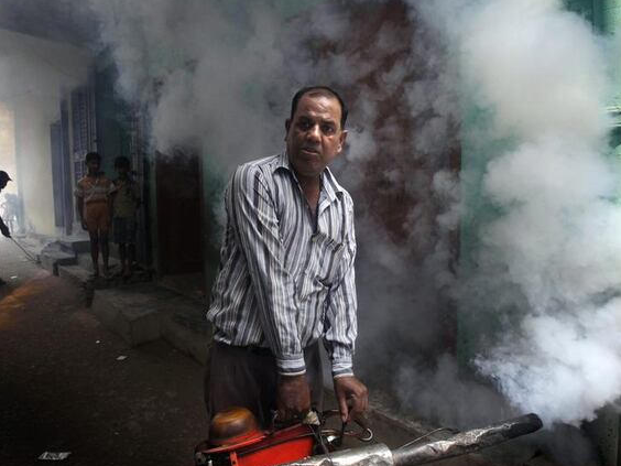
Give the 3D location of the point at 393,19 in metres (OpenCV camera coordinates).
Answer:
(0.61, -1.60, 3.07)

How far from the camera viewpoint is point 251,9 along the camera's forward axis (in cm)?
422

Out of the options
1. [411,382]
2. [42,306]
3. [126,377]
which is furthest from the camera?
[42,306]

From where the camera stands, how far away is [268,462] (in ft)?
4.46

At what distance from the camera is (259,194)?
1585 mm

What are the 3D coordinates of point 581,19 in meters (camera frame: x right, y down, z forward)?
(1.36, -1.09, 2.15)

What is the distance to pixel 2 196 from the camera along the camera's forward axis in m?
18.5

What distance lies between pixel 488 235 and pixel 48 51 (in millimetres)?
10090

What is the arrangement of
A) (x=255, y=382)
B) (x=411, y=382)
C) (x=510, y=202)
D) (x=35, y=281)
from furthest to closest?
(x=35, y=281) → (x=411, y=382) → (x=510, y=202) → (x=255, y=382)

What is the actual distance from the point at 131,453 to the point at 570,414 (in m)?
2.87

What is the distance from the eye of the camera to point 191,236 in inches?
280

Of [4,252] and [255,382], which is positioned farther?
[4,252]

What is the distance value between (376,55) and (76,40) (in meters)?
7.62

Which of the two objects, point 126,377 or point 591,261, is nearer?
point 591,261

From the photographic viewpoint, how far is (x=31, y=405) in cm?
362

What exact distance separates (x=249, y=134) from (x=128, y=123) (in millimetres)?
4116

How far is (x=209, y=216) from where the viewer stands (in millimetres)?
5309

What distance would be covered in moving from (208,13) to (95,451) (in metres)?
4.60

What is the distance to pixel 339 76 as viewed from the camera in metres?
3.52

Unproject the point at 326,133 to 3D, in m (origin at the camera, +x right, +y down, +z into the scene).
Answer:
(0.06, -0.41, 1.70)

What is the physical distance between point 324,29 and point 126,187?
15.5 feet

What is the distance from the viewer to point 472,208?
8.66ft

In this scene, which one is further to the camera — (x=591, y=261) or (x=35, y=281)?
(x=35, y=281)
